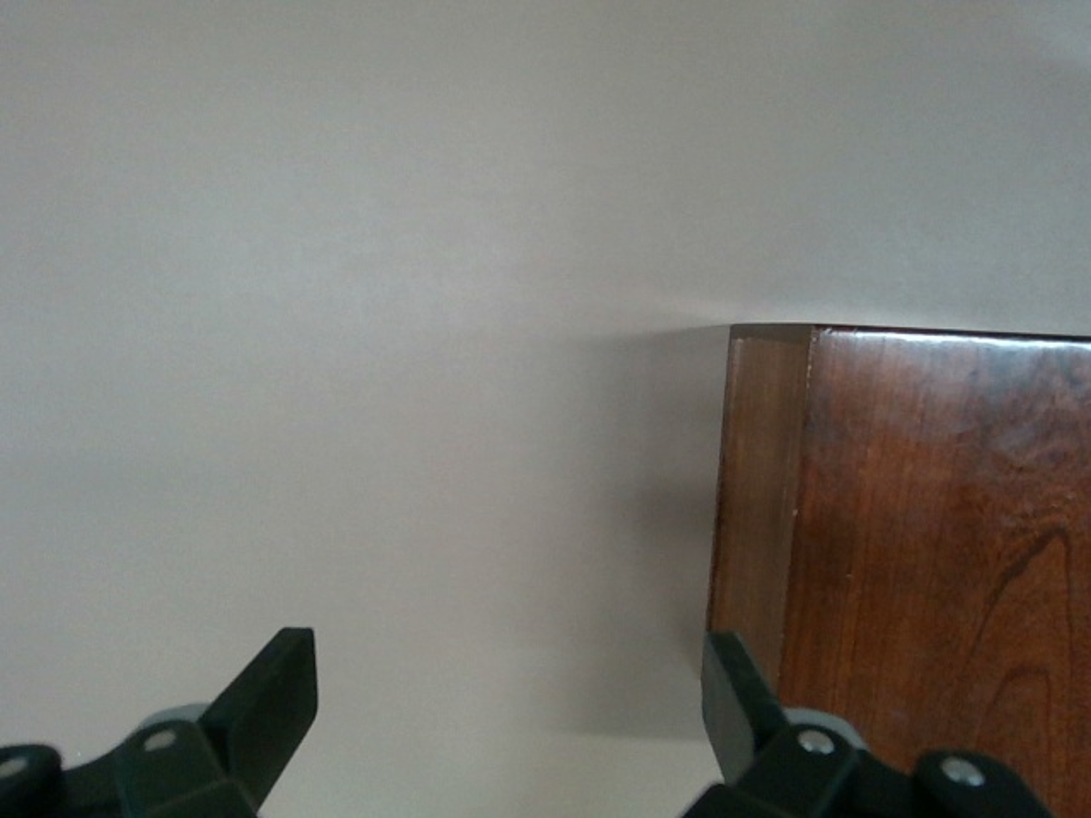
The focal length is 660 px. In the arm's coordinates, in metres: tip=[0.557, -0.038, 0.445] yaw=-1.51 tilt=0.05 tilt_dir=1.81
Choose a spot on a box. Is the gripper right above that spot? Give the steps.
Box: at (921, 546)
Where the gripper would land: (562, 436)
Offset right in the picture ≈ 0.224 m
Offset up in the picture ≈ -0.045 m
Picture right, in the arm's axes = (cos(yaw), sin(yaw)) = (cos(-1.51), sin(-1.51)) = (0.061, -0.998)
Picture up, in the arm's axes = (-sin(yaw), cos(yaw)) = (0.998, 0.061)
Move = offset right * picture right + offset up * picture up = 0.224 * (0.061, -0.998) + (-0.045) * (0.998, 0.061) = (-0.031, -0.226) m
Target = tip + move = (0.557, -0.038) + (-0.031, -0.226) = (0.526, -0.264) m
Length of the move = sqrt((-0.031)^2 + (-0.226)^2) = 0.228 m
Lined up (within 0.02 m)? 0.228 >= 0.02, so no
